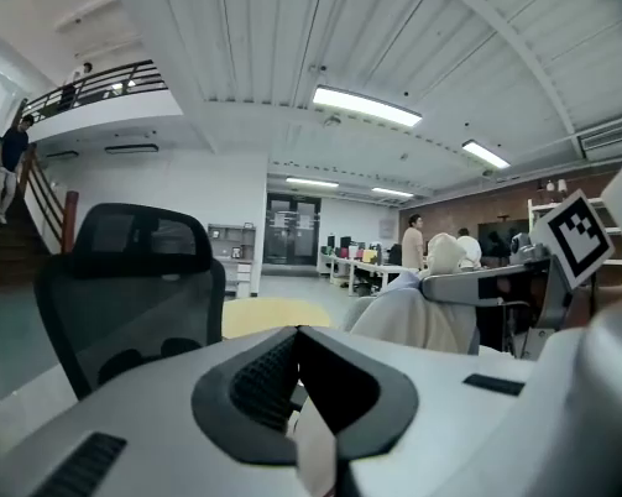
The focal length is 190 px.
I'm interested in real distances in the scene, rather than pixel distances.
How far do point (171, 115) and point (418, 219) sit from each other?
3969mm

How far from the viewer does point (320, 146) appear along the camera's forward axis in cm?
310.7

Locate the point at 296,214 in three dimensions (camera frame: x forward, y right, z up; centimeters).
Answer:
(489.0, -38.7, 89.9)

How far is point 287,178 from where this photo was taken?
12.408ft

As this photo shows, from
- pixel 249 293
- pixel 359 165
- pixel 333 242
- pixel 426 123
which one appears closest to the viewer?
pixel 426 123

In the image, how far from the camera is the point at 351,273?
12.941ft

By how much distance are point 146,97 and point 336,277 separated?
5.313 m

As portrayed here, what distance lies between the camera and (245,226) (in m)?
3.147

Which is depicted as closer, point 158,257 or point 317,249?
point 158,257

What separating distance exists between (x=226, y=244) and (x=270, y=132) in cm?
204.6

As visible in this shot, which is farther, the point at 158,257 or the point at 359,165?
the point at 359,165

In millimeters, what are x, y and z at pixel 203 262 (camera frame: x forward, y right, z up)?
(486, -306, -45)

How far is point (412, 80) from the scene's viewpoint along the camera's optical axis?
1.438 meters

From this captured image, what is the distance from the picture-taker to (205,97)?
1717 mm

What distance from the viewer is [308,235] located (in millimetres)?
5008

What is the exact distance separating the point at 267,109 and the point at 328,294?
3.454 meters

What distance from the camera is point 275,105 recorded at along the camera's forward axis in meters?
2.005

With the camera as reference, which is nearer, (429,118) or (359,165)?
(429,118)

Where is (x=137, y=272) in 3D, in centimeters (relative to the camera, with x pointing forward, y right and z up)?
(34.7, -41.5, -6.8)

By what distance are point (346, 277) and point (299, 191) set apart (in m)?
2.529

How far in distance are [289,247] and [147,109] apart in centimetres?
414.4

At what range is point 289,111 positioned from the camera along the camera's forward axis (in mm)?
2052

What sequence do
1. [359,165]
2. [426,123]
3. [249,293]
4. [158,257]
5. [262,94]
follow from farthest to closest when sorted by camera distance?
[359,165] > [249,293] > [426,123] > [262,94] > [158,257]
